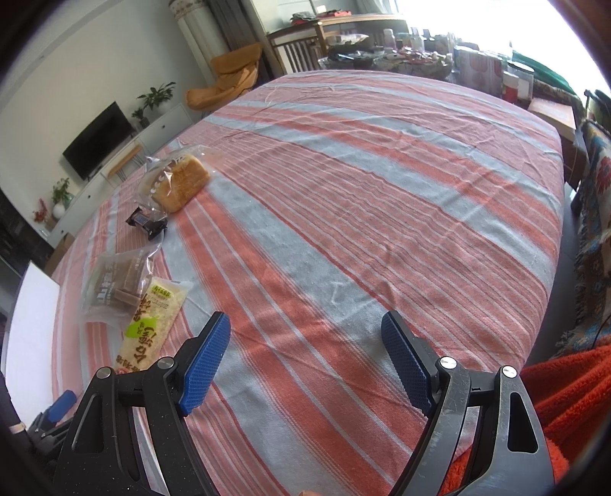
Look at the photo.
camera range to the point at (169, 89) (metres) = 1.903
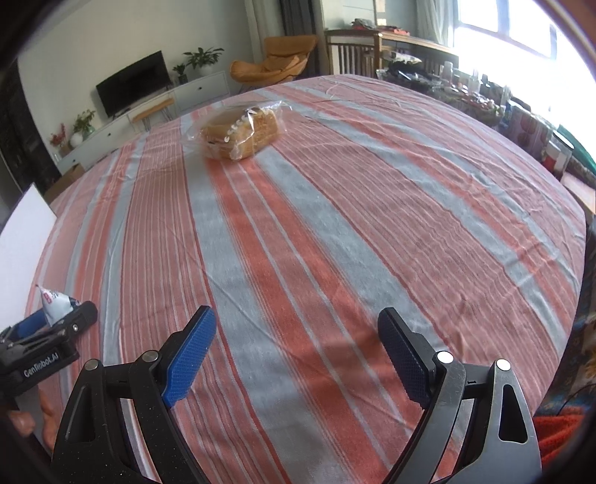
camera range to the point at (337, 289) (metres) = 0.134
